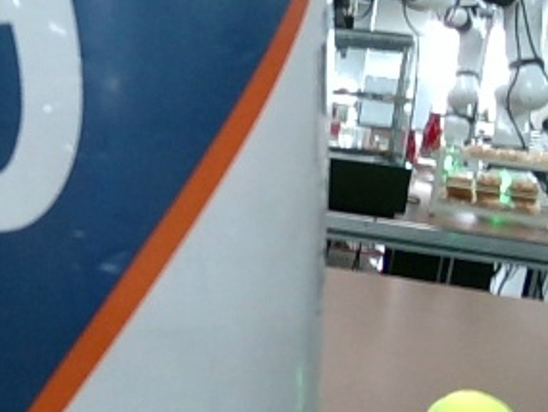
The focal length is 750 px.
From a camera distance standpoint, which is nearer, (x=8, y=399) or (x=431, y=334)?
(x=8, y=399)

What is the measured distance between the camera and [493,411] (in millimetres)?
548

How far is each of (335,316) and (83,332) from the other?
0.867 metres

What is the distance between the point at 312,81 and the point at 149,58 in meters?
0.025

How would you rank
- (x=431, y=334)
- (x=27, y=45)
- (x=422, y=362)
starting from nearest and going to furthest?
1. (x=27, y=45)
2. (x=422, y=362)
3. (x=431, y=334)

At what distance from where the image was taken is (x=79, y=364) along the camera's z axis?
8.6cm

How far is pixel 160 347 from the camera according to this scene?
8.8 centimetres

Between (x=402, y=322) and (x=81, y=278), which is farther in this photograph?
(x=402, y=322)

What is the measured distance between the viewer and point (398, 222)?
1.791m

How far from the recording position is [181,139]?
0.087 m

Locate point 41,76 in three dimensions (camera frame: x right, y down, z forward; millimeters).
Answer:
(-26, -15, 83)

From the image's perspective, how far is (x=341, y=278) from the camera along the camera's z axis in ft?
3.757

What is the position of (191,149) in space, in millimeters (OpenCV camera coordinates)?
(-10, -7, 88)

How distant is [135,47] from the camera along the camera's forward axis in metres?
0.084

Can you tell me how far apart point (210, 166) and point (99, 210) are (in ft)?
0.047

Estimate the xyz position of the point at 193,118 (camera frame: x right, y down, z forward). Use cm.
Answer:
(-1.0, -1.0, 8.8)

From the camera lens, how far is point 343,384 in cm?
71.7

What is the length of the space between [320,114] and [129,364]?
42 mm

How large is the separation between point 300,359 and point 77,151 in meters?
0.043

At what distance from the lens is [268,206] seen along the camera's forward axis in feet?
0.313

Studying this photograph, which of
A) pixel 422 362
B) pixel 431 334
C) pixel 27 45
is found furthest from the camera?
pixel 431 334

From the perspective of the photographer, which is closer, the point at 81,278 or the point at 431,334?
the point at 81,278
